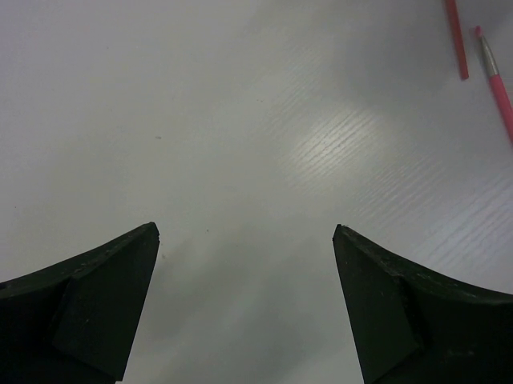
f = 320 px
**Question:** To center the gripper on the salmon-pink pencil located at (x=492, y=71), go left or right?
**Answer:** Right.

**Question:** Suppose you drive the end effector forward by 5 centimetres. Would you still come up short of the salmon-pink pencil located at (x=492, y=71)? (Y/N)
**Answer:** Y.

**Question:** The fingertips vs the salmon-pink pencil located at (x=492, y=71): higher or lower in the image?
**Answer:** Lower.

